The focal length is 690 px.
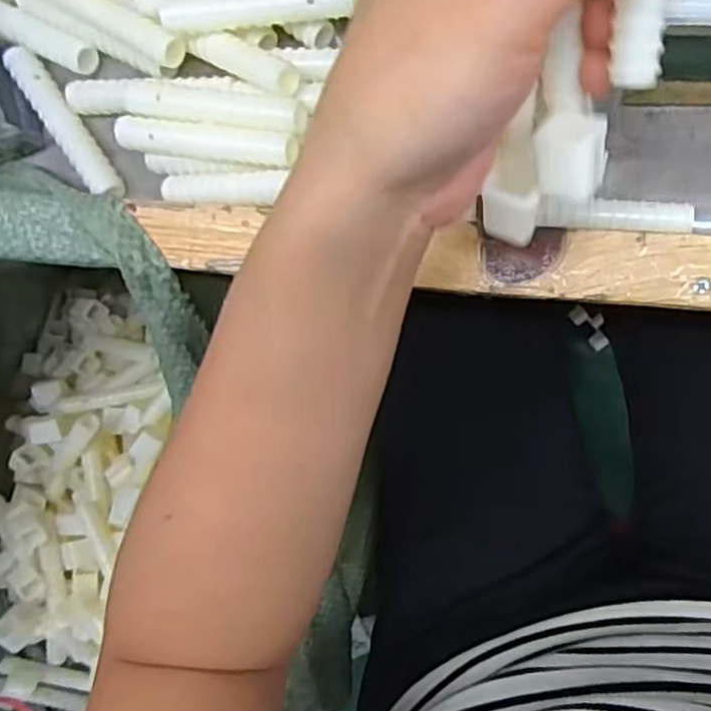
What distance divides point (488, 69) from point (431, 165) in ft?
0.094

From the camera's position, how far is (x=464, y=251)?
0.279m

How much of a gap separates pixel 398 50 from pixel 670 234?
0.142 m

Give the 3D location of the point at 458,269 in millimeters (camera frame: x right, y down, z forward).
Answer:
(45, -35, 279)

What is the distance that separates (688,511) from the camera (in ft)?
1.349

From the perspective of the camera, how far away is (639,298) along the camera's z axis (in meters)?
0.257

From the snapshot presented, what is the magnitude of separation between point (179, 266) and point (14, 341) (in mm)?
475

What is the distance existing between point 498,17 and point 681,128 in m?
0.154

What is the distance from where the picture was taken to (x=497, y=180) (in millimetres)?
228

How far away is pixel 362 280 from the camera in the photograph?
0.683 feet

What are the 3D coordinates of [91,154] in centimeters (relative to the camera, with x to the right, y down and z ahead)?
(-11.4, -9.1, 34.4)

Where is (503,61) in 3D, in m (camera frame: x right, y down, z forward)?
(0.038, -0.071, 0.165)

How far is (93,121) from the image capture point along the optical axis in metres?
0.354

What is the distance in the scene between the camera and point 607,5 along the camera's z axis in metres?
0.188

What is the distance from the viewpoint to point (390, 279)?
8.47 inches

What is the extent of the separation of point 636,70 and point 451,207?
0.217ft

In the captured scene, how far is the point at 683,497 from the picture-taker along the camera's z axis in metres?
0.415

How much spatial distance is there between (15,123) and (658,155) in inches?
11.35
